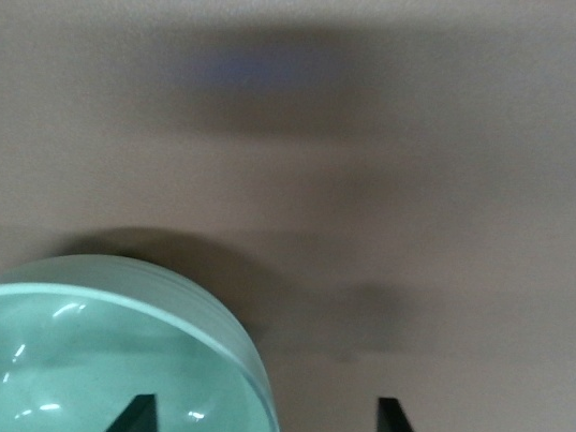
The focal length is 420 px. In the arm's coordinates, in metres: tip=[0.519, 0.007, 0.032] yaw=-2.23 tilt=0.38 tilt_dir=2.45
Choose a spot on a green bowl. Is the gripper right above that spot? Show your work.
Green bowl: pixel (70, 337)
Spot straight below the gripper: (270, 409)
Offset right in the picture ≈ -0.089 m
Offset up in the picture ≈ 0.014 m
Picture right, in the arm's axes = (cos(yaw), sin(yaw)) = (cos(-2.23), sin(-2.23)) = (-0.612, -0.790)
Picture up, in the arm's axes = (-sin(yaw), cos(yaw)) = (0.790, -0.612)
Move = offset right × picture right + offset up × picture up = -0.089 × (-0.612, -0.790) + 0.014 × (0.790, -0.612) = (0.066, 0.062) m
Goal = tip + move = (0.519, 0.007) + (0.066, 0.062) = (0.585, 0.069) m
Distance to move = √(0.066² + 0.062²) = 0.091 m
Lined up (within 0.02 m)? 0.091 ≥ 0.02, so no
